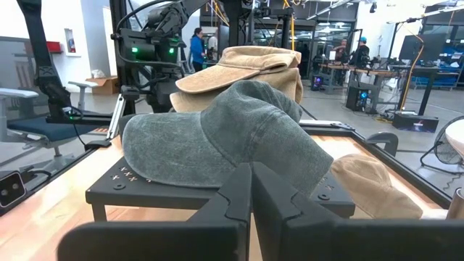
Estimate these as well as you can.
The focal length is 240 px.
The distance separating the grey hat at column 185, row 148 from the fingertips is 11.6cm.
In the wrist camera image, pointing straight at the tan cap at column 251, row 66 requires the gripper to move up.
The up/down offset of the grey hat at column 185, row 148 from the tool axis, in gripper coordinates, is 3.3cm down.
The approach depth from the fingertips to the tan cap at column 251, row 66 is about 23.7cm.
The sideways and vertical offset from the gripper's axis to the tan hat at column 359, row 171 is 20.9cm right and 14.6cm down.
